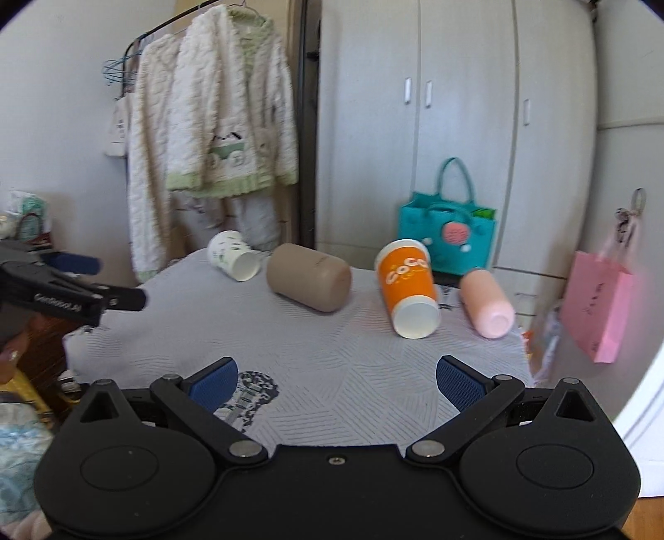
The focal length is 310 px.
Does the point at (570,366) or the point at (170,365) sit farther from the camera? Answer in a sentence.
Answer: The more distant is the point at (570,366).
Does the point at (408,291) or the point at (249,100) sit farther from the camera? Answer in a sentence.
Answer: The more distant is the point at (249,100).
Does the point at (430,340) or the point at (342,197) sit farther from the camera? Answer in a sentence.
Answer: The more distant is the point at (342,197).
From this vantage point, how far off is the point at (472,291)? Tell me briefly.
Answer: Close to 0.41 m.
